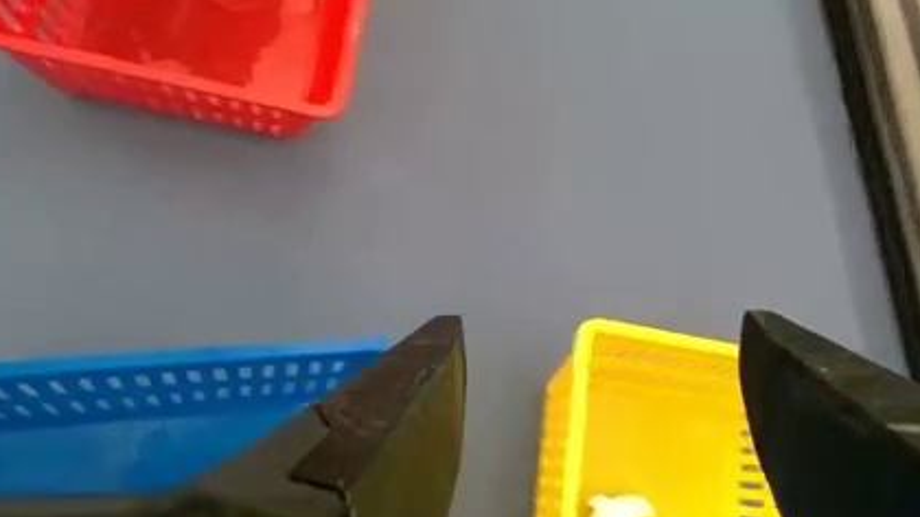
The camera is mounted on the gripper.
### Which side, left or right, should the arm veer to deliberately nudge the yellow basket at (680, 478)?
Right.

### The yellow basket at (680, 478) should sit in the middle of the final image. Trimming is not allowed, only adding canvas: which side, left or right?
Right.

